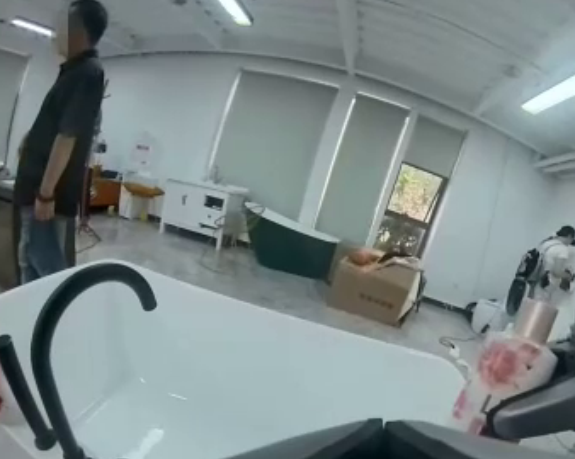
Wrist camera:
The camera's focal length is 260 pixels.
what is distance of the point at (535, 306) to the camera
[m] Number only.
0.119
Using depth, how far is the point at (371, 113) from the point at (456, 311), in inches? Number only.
123.0
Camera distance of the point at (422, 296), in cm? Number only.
321.8
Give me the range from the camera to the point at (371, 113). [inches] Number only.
135.5
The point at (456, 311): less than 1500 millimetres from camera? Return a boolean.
False
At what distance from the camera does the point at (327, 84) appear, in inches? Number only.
140.4
